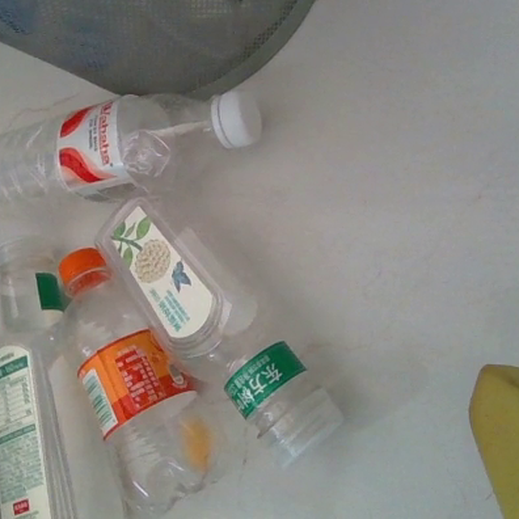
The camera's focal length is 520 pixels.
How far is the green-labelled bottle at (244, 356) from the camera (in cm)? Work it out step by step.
True span ≈ 15.5 cm
Endpoints: (128, 202), (311, 446)
Span in the image = √((311 − 128)² + (446 − 202)²) = 305 px
Depth = focal length × true span / span in the image = 520 × 15.5 / 305 = 26.4 cm
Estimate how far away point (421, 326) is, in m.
0.255
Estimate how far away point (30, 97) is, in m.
0.443
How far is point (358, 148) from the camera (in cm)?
28.8
